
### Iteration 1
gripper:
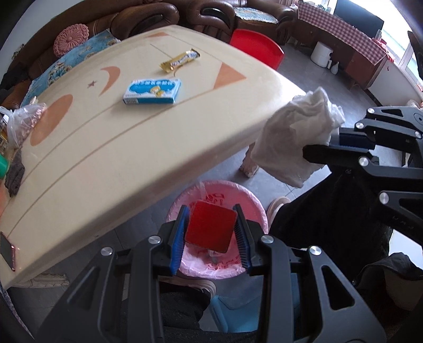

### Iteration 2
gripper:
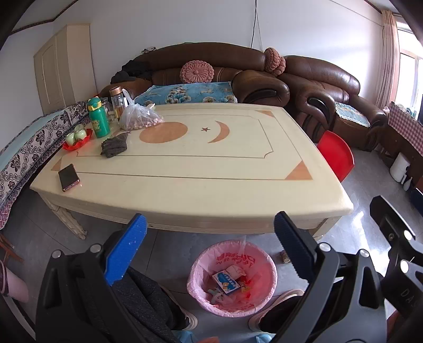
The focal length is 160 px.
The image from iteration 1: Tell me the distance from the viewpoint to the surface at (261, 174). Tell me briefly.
About 742 mm.
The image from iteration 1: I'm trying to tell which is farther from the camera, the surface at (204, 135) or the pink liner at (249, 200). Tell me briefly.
the pink liner at (249, 200)
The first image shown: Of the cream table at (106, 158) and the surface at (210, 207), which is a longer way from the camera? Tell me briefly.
The cream table at (106, 158) is further away.
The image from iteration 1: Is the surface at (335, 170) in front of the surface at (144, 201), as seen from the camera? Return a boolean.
True
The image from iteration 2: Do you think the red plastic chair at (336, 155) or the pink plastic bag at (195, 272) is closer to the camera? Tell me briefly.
Looks like the pink plastic bag.
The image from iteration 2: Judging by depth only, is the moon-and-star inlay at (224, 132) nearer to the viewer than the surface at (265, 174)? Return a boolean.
False
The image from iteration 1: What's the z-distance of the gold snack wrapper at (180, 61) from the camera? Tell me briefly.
Its depth is about 339 mm.
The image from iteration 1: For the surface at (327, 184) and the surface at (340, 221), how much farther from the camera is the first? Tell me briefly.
About 99 mm further away.
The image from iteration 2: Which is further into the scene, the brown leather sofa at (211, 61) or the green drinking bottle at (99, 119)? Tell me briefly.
It's the brown leather sofa.
